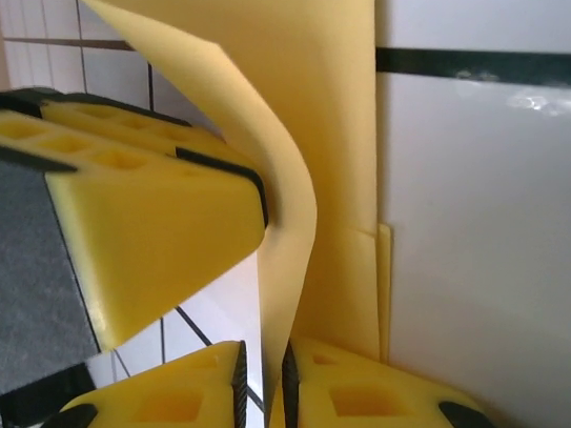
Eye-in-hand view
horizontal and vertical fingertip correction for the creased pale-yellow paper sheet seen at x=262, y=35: left by 0.1 cm, up by 6.6 cm
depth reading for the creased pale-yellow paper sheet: 8.3 cm
